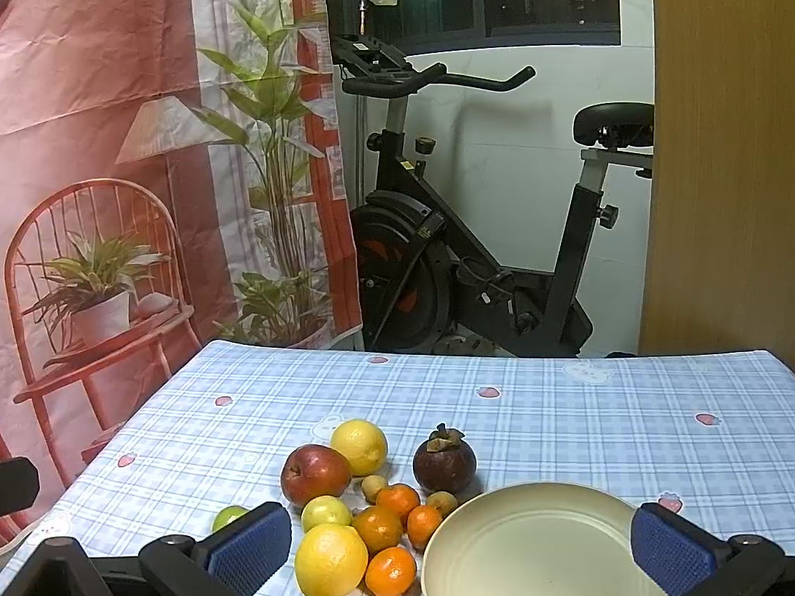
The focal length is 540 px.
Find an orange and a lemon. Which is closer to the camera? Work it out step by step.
Orange: at (388, 577), depth ≈ 37.4 cm
Lemon: at (361, 441), depth ≈ 48.8 cm
Depths: 37.4 < 48.8
Closer: orange
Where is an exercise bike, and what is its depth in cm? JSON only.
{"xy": [428, 276], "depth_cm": 137.1}
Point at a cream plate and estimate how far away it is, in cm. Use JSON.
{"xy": [532, 567], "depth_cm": 40.1}
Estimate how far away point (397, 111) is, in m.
1.222
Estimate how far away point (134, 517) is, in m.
0.462
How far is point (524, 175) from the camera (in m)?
1.378
